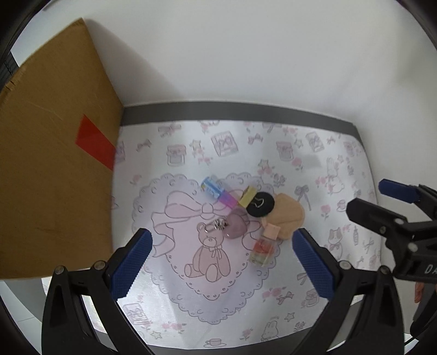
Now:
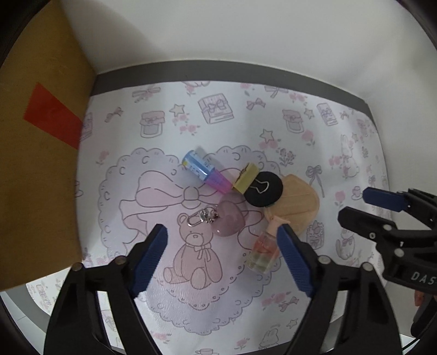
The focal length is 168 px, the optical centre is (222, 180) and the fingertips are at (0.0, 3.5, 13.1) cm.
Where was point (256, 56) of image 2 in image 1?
[255, 97]
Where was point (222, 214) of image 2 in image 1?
[230, 223]
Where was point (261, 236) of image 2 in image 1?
[259, 240]
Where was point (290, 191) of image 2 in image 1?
[280, 205]
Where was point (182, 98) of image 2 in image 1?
[199, 135]
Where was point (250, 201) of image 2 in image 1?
[250, 213]
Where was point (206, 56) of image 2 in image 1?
[216, 97]
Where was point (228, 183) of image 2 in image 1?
[234, 200]
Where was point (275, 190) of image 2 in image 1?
[268, 205]
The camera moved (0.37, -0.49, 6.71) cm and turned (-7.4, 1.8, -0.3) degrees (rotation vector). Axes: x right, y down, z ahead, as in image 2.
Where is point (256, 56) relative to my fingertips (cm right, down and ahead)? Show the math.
In image 1: (255, 97)
Lens distortion: too large to triangulate
Estimated depth ≈ 20.8 cm
Right of the camera ≈ 5.4 cm
Down from the camera ≈ -19.5 cm
Offset = (right, down, depth) - fingertips = (5.4, -19.5, 20.8) - (0.0, 3.5, 13.1) = (5.4, -23.0, 7.7) cm
Would closing now pinch that exact spot? no
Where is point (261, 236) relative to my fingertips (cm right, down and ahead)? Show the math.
In image 1: (259, 240)
Lens distortion: small
Without the rotation = (259, 240) rotated by (7.4, -1.8, 0.3) degrees = (252, 216)
Shift in y = 216 - 236 = -20 px
Pixels from centre = 216 - 180 = 36 px
Depth = (focal length · move down - pixels from centre · move ahead) / shift = (168 · (-0.49) - 36 · 6.71) / (-20) = (-82.32 - 241.56) / (-20) = -323.88 / (-20) = 16.2 cm
Right of the camera ≈ 4.0 cm
Down from the camera ≈ 5.8 cm
Offset = (right, down, depth) - fingertips = (4.0, 5.8, 16.2) - (0.0, 3.5, 13.1) = (4.0, 2.3, 3.1) cm
Would closing now pinch that exact spot? no
